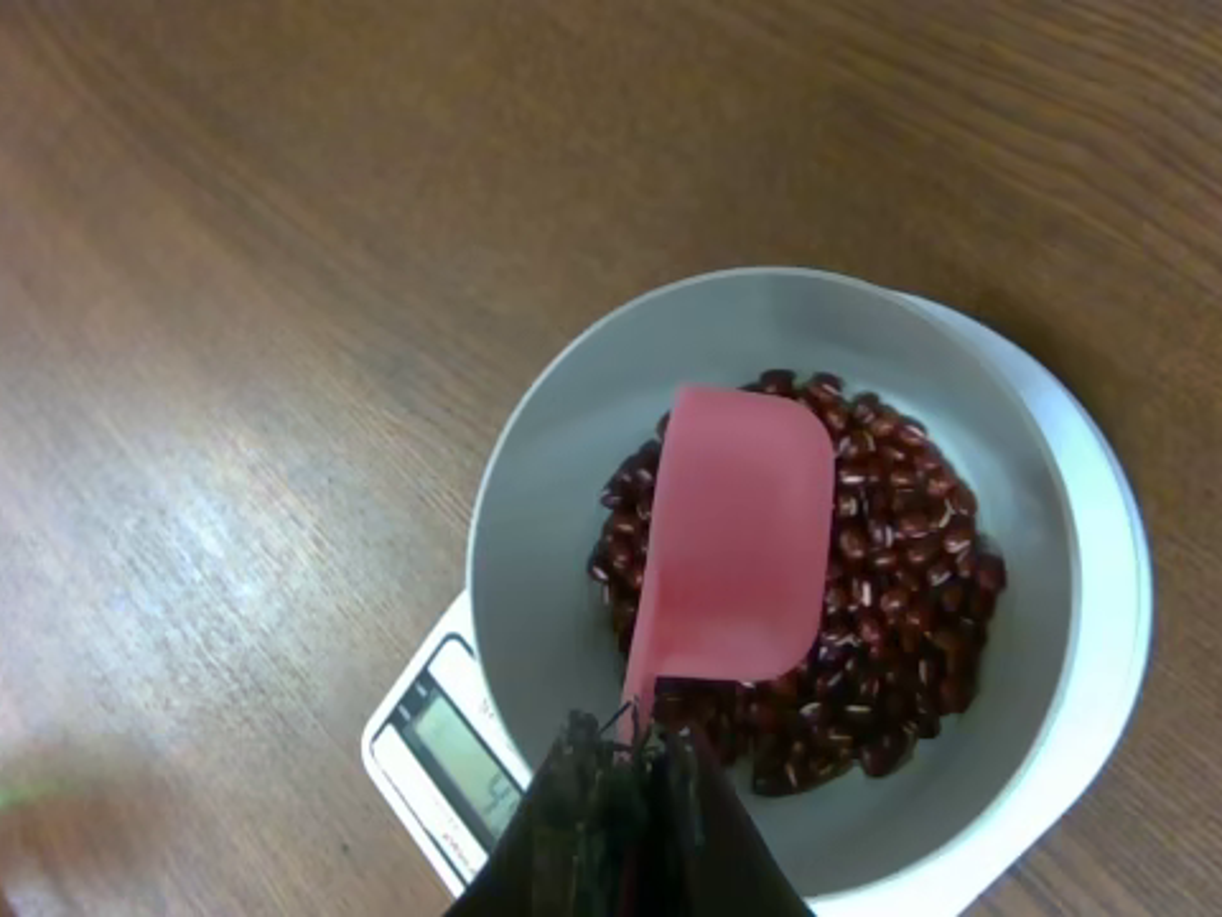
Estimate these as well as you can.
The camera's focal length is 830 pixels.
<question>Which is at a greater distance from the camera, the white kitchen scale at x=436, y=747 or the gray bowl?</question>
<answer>The white kitchen scale.</answer>
